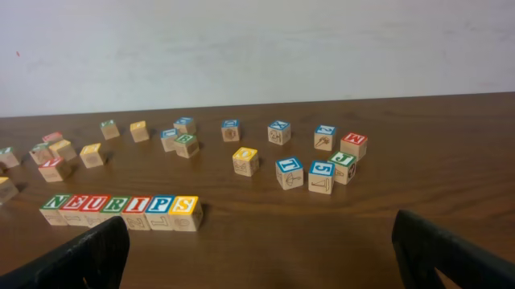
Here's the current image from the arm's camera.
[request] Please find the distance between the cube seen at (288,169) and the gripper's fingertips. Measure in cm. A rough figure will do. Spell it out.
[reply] twenty-six centimetres
